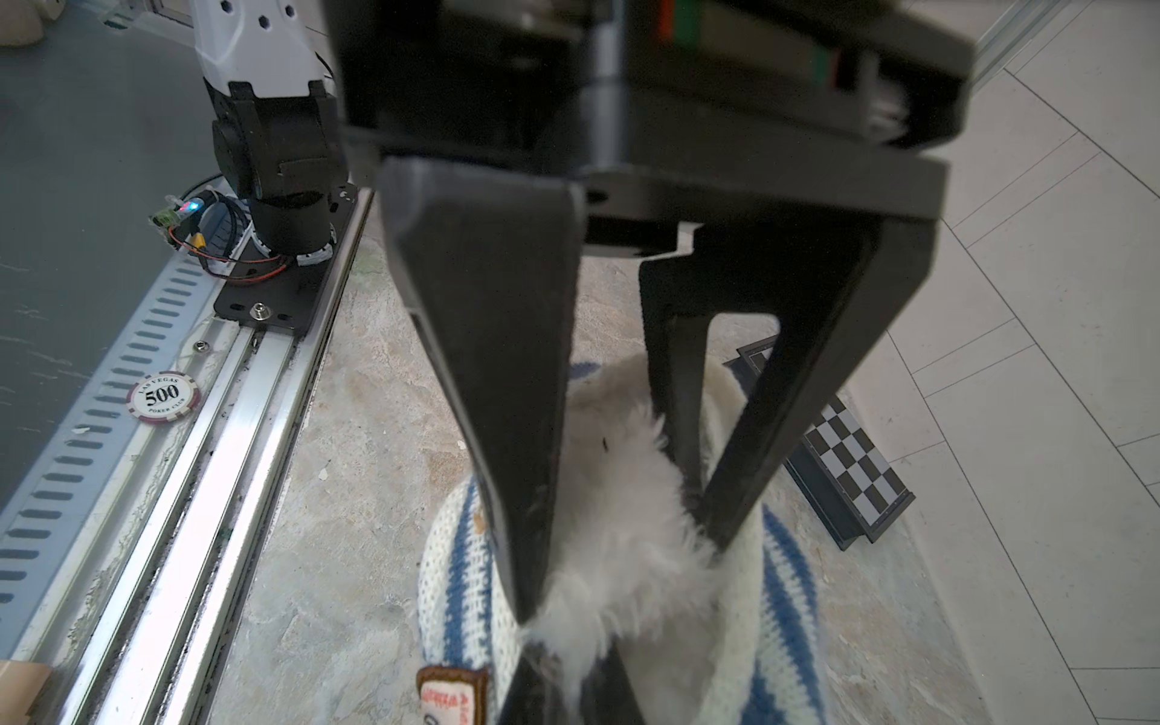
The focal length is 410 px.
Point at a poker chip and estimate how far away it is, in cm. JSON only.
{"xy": [162, 396], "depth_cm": 29.9}
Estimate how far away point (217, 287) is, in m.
0.358
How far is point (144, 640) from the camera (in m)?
0.243
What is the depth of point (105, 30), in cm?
45.2
